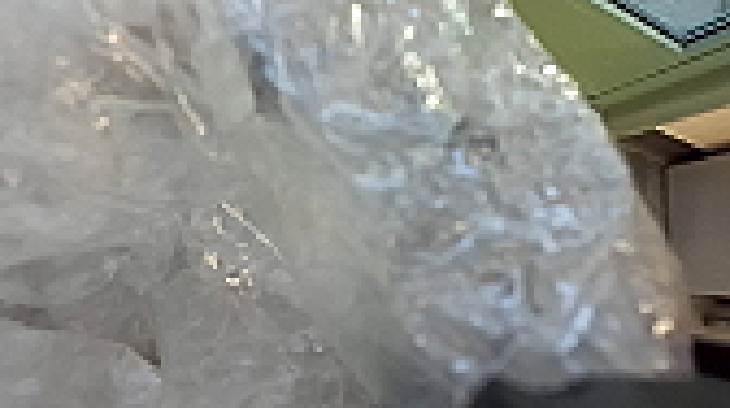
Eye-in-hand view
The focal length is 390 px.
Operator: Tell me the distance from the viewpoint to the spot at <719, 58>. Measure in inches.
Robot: 35.8in or so.
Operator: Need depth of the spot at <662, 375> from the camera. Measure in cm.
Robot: The depth is 7.2cm.
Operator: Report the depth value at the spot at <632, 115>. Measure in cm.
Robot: About 109.1cm.
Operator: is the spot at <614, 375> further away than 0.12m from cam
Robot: No
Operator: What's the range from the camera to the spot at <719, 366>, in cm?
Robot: 8.2cm.
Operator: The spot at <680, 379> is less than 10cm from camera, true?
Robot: Yes
